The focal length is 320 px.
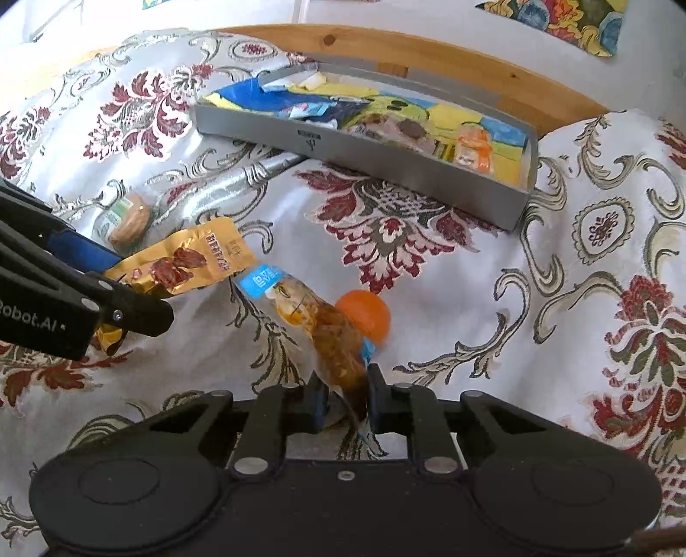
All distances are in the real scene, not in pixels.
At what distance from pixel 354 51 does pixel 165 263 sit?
17.67 inches

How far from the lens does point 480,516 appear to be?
39mm

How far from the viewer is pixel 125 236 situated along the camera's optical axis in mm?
222

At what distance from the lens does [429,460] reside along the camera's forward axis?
56 millimetres

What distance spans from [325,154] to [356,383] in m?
0.21

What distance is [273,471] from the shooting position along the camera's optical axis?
5.3 cm

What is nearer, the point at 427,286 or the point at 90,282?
the point at 90,282

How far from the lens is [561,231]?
0.22 m

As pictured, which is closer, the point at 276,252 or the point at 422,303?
the point at 422,303

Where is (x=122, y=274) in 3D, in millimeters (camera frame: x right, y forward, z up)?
(-122, 150, 4)

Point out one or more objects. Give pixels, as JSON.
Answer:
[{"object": "small orange fruit", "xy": [369, 317]}]

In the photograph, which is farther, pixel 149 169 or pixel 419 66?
pixel 419 66

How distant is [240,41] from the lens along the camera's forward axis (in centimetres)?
37.7

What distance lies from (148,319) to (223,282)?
0.290 ft

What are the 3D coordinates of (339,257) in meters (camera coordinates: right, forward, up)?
(-0.002, 0.224, 0.014)

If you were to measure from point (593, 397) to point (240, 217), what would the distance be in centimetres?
25.4

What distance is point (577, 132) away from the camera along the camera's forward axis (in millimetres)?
272

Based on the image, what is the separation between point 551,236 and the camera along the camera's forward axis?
210 mm
